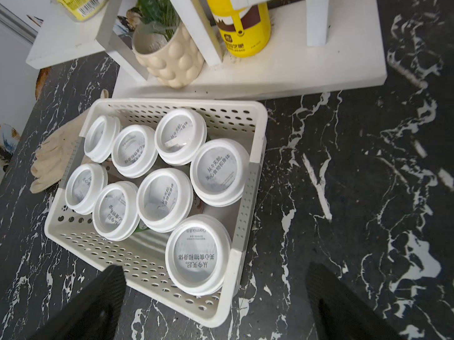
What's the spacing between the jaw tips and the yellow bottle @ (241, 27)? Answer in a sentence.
The distance from the fingertips to the yellow bottle @ (241, 27) is 282 millimeters.
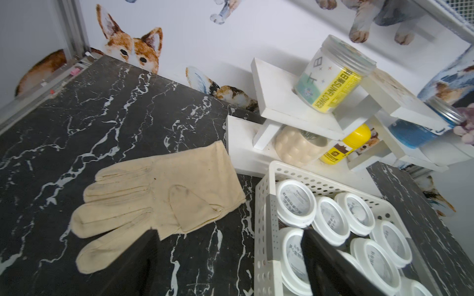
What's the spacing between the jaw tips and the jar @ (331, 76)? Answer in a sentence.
The distance from the fingertips to the jar @ (331, 76) is 257 millimeters.
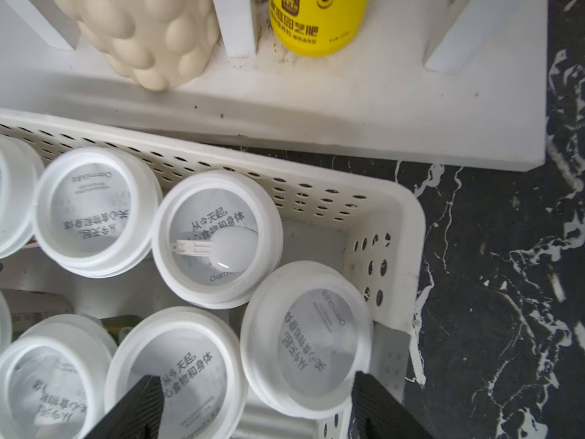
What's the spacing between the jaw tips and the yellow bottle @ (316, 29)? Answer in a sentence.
The distance from the fingertips to the yellow bottle @ (316, 29) is 203 millimeters.
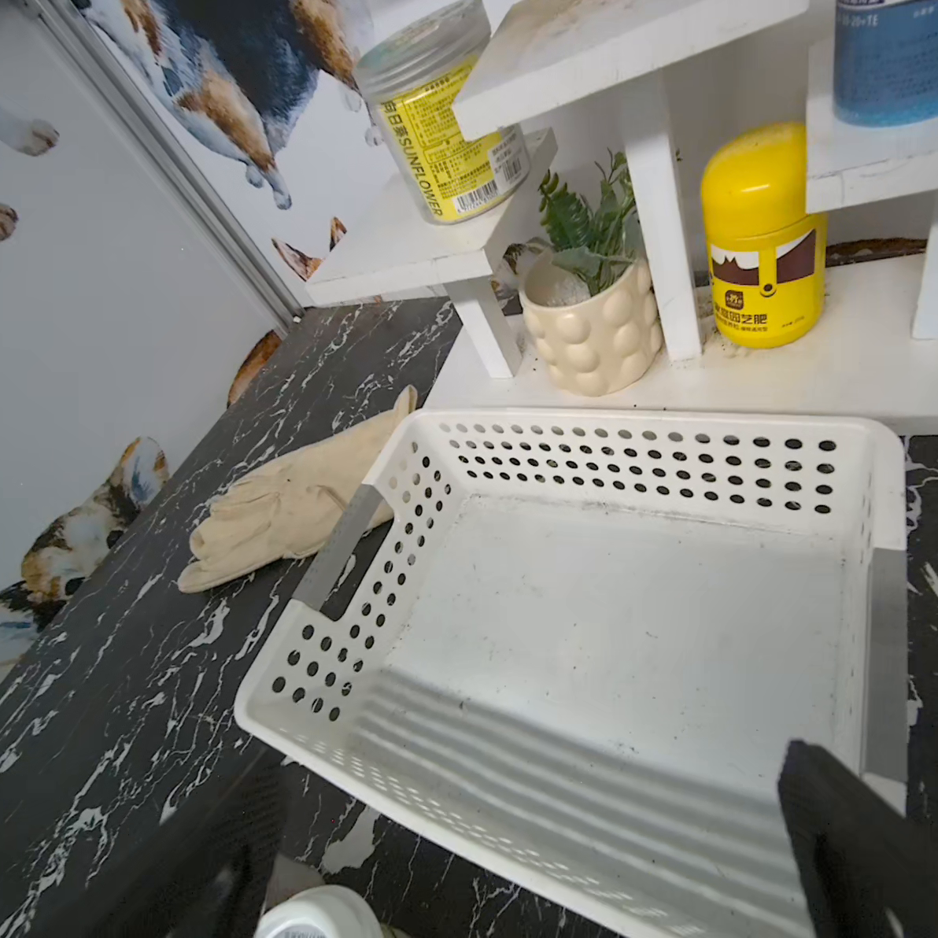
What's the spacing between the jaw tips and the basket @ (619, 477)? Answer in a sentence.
The distance from the fingertips to the basket @ (619, 477) is 260 millimeters.
